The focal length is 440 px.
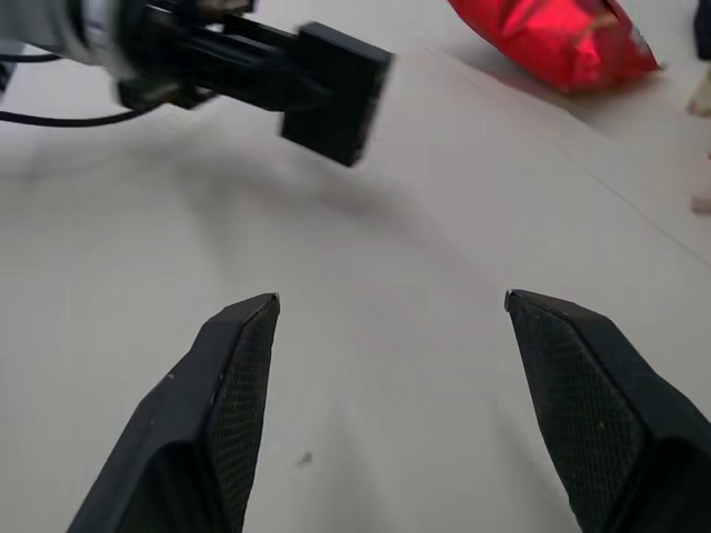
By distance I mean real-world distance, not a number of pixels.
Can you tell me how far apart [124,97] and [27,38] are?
60mm

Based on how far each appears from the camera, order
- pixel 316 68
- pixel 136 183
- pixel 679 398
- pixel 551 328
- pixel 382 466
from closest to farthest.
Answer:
pixel 679 398 → pixel 551 328 → pixel 382 466 → pixel 316 68 → pixel 136 183

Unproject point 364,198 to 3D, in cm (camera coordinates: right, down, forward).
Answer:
(0.9, -4.1, 26.5)

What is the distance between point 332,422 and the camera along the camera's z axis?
0.167 metres

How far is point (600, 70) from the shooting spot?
31.8 cm

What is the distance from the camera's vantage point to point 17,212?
260 millimetres

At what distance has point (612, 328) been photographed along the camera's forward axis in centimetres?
7.5

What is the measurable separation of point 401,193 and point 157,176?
0.514 feet

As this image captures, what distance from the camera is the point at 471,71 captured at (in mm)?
384

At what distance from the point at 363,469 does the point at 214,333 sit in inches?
4.09

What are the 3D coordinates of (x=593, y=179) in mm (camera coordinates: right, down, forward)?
(160, -57, 286)

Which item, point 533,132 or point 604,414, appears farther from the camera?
point 533,132

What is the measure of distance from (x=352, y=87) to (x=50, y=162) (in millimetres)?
222

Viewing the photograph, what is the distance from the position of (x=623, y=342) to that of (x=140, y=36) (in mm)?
226

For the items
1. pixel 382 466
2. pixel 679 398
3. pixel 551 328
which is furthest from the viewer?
pixel 382 466

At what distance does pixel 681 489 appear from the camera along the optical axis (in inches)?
2.22

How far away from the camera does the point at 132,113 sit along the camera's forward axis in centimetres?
31.3

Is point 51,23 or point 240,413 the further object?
point 51,23

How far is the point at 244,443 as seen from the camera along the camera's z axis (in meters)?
0.072

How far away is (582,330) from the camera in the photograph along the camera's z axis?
2.91 inches

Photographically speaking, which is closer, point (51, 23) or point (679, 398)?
point (679, 398)

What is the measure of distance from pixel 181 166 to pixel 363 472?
0.225 metres

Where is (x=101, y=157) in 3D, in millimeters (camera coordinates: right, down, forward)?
(-168, -74, 294)
